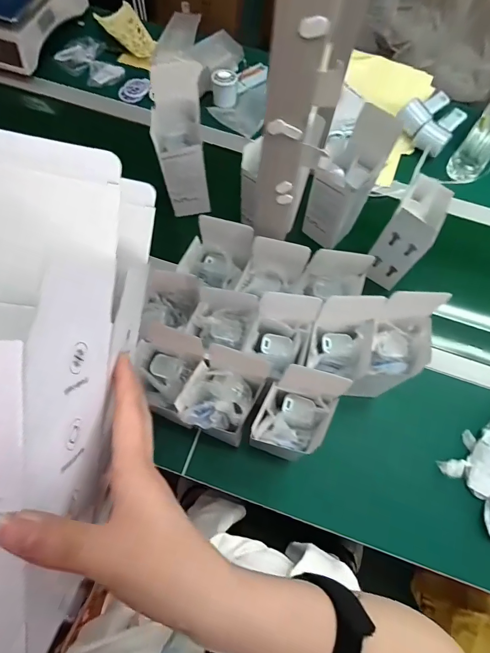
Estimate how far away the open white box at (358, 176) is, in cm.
61.8
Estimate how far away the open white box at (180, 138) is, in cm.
62.1
